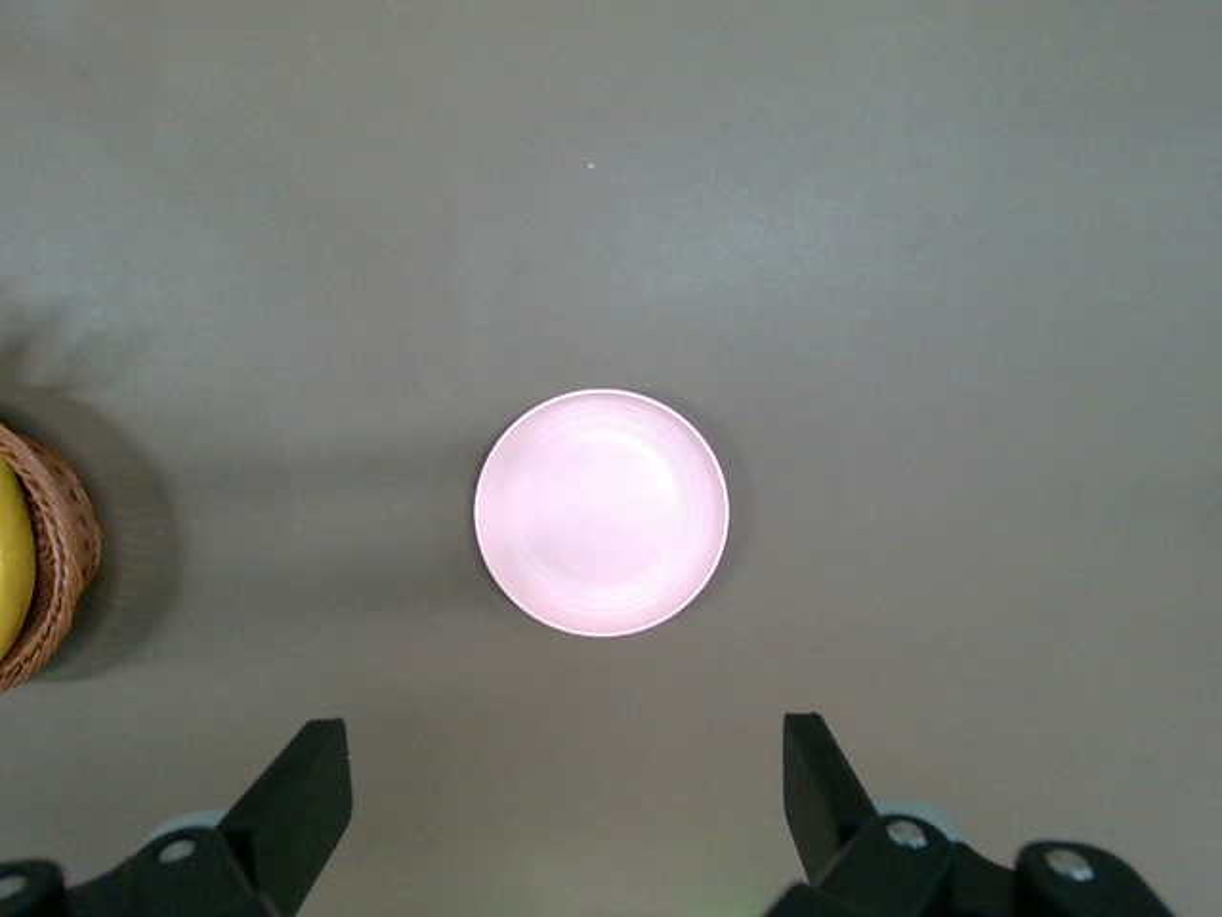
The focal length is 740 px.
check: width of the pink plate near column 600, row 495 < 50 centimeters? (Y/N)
Y

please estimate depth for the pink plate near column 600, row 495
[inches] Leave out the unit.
23.1

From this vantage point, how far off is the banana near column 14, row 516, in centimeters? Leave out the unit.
55.2

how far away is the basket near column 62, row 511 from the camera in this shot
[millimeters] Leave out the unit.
529

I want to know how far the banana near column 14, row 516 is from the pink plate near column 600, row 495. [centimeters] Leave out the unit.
44.3

